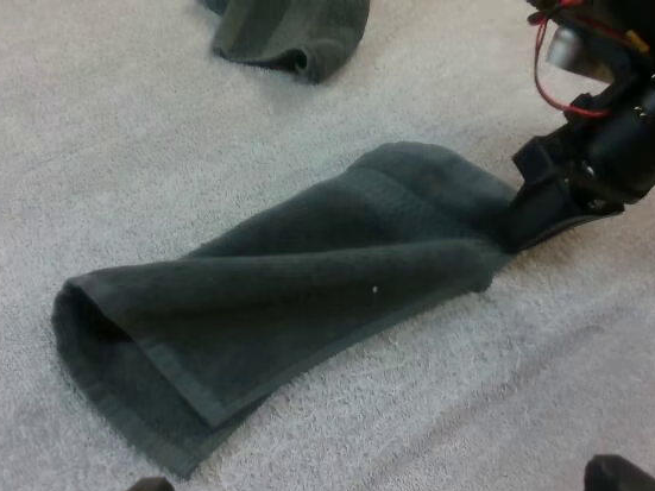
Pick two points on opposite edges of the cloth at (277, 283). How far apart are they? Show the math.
True size ≈ 29.7 cm
Endpoints: (92, 400), (469, 163)
Apparent size = √((469 − 92)² + (400 − 163)²) = 445 px
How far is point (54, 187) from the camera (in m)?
0.466
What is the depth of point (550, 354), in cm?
47.4
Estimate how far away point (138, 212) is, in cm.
47.0
